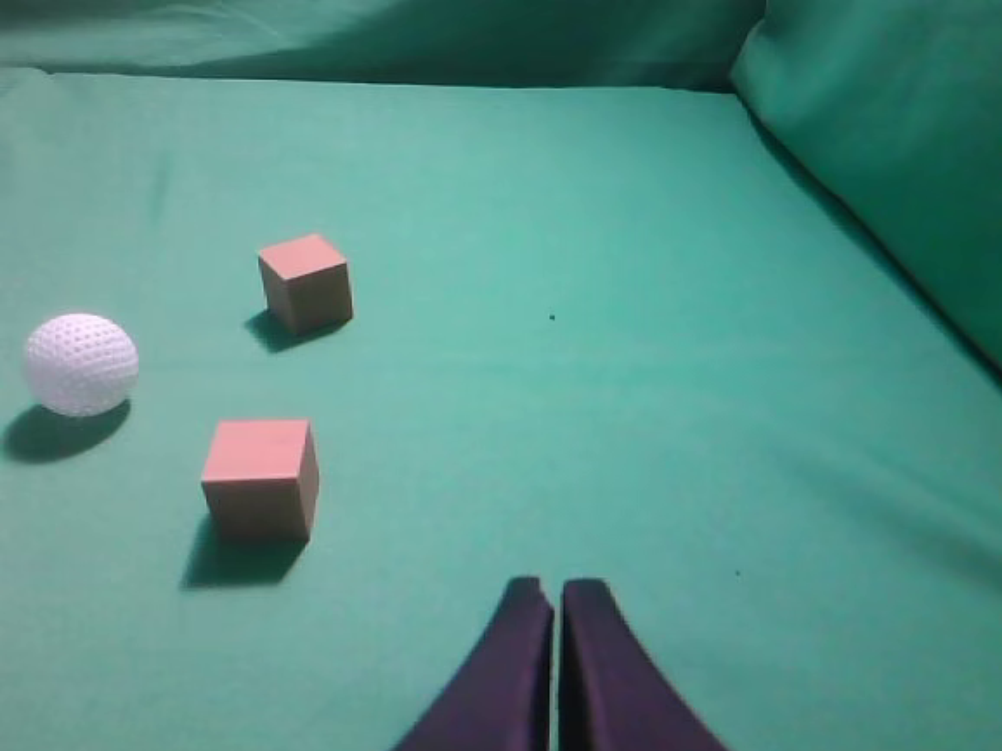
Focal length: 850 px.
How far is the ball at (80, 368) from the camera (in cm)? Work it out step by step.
Actual size ≈ 4.1 cm
Opposite edges: (80, 313), (80, 418)
Apparent size = 418 - 313 = 105 px
Distance = focal length · actual size / apparent size = 850 · 4.1 / 105 = 33.2 cm
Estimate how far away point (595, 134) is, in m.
0.59
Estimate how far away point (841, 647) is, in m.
0.27
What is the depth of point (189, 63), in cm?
65.6
